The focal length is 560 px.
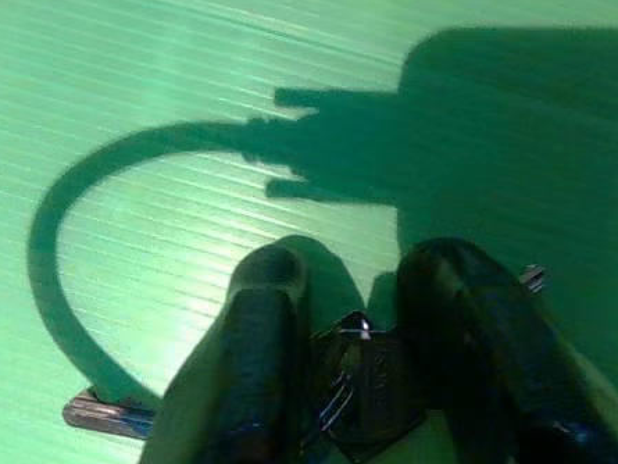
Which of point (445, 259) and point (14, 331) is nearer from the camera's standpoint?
point (445, 259)

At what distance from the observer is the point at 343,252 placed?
0.110 m

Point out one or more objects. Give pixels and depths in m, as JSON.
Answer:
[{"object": "black-headed key", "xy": [364, 386], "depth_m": 0.092}]

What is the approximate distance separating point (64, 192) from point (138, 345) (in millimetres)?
35

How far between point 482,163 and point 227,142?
0.167 feet

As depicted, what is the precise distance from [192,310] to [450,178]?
0.189ft

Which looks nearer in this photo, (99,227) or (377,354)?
(377,354)

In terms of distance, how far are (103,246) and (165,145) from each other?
2.4cm

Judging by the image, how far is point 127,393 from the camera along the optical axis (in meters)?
0.112

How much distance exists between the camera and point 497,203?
107 millimetres

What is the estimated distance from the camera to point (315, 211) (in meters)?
0.111

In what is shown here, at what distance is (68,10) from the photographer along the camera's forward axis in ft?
0.390

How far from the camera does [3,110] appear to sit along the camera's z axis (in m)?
0.119

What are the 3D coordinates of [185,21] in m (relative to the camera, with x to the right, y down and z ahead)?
(-0.026, -0.044, 0.116)

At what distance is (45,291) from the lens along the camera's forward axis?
0.380 ft

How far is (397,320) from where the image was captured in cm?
9.4

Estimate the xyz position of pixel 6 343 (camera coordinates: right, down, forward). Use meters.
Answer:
(-0.062, 0.023, 0.116)
